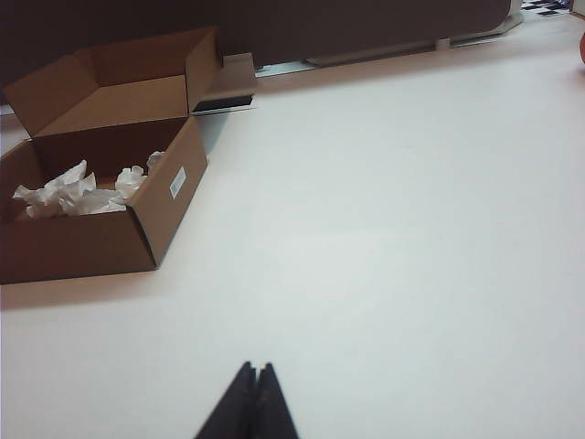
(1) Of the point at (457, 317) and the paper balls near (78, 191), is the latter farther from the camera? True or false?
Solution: True.
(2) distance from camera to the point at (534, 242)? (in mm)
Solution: Roughly 304 mm.
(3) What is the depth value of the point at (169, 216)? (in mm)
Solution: Roughly 376 mm.
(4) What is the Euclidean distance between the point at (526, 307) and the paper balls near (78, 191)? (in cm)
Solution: Roughly 37.1 cm.
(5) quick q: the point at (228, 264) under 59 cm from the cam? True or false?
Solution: True.
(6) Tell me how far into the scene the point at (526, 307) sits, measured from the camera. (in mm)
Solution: Roughly 259 mm.
